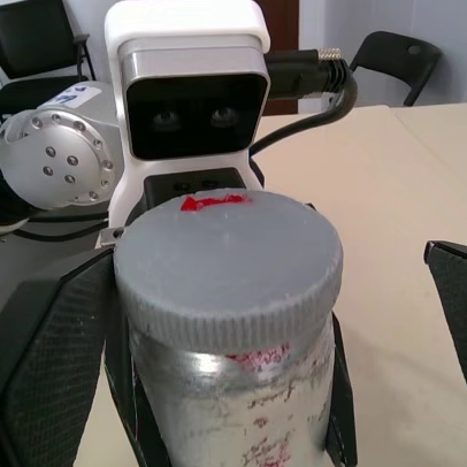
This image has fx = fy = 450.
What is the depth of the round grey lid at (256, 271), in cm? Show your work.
True span ≈ 4.4 cm
Edge pixels: (115, 271), (341, 271)
Span in pixels = 341 - 115 = 226 px
Depth = focal length · true span / span in pixels = 450 · 4.4 / 226 = 8.8 cm
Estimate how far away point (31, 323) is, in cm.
6.4
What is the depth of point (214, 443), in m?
0.092
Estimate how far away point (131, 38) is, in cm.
11.6
